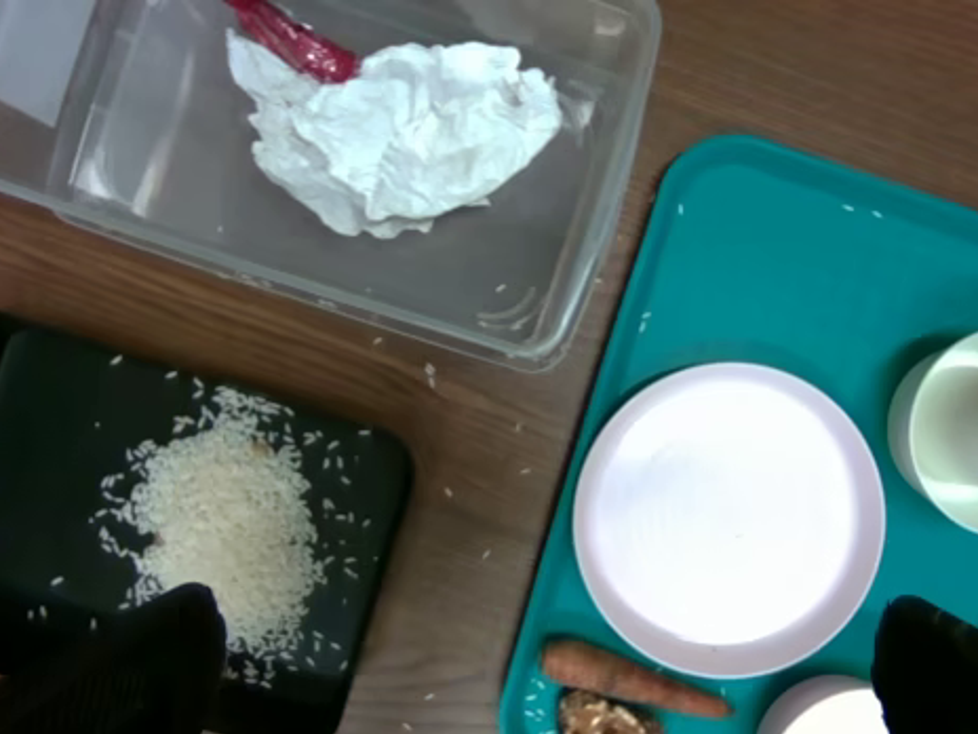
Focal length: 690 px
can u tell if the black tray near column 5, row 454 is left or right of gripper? left
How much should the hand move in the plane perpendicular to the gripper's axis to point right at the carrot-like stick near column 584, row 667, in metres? right 0.019, then down 0.249
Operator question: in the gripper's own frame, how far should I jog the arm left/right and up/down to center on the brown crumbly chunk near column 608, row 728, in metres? right 0.033, then down 0.288
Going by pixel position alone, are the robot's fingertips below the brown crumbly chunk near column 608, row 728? no
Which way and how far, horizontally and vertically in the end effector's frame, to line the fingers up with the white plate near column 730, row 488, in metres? right 0.109, then down 0.171
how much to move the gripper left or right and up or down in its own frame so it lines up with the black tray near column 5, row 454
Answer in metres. left 0.323, then down 0.143
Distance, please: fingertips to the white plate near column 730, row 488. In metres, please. 0.344
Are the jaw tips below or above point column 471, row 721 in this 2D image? above
